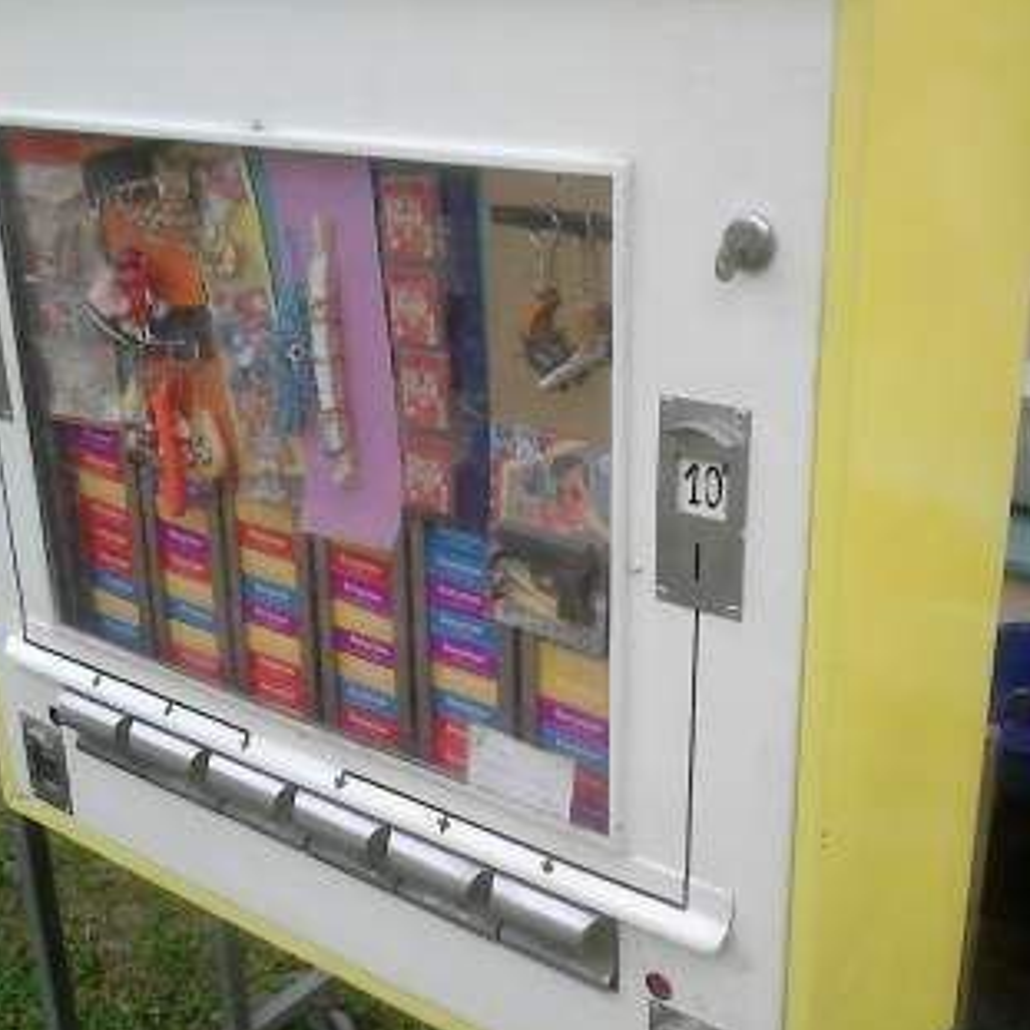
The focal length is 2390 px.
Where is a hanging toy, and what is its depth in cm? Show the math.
Position in the image: (329, 356)
Opposite edges: (316, 216), (339, 485)
Size in pixels = sqrt((339 - 316)^2 + (485 - 216)^2) = 270 px
Real size: about 18.8 cm
Distance = focal length * real size / size in pixels = 2390 * 18.8 / 270 = 166.4 cm
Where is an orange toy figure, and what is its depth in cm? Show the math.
Position in the image: (163, 316)
Opposite edges: (130, 150), (183, 511)
Size in pixels = sqrt((183 - 130)^2 + (511 - 150)^2) = 365 px
Real size: about 27.2 cm
Distance = focal length * real size / size in pixels = 2390 * 27.2 / 365 = 178.1 cm
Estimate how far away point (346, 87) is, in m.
1.549
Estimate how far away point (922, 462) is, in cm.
151.8
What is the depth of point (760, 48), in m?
1.370
